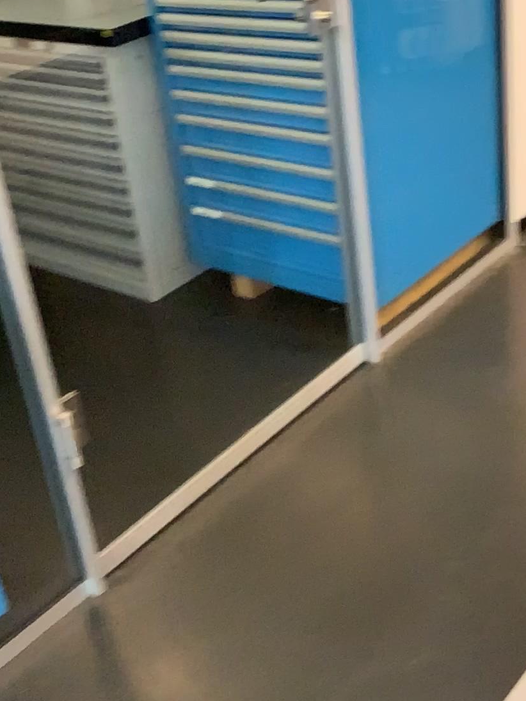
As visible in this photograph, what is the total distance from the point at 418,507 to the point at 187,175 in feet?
4.59

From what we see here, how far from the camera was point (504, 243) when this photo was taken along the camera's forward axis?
3.30 meters

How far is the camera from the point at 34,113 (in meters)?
3.33

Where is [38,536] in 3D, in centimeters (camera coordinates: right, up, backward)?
(-51, -42, -234)

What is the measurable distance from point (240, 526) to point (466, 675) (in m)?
0.62

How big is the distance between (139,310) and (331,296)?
25.3 inches

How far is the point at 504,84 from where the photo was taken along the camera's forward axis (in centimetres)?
301

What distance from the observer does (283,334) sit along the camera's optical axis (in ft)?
9.96

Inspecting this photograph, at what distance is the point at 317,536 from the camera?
2.25m

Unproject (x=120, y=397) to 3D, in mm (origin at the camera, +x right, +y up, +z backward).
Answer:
(-396, -128, -2847)

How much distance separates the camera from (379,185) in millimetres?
2708

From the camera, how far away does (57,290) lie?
3.49 m

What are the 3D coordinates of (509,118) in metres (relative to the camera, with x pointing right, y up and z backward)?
(0.75, 0.71, -3.07)

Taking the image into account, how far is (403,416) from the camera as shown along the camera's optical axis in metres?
2.60

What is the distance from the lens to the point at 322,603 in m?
2.08
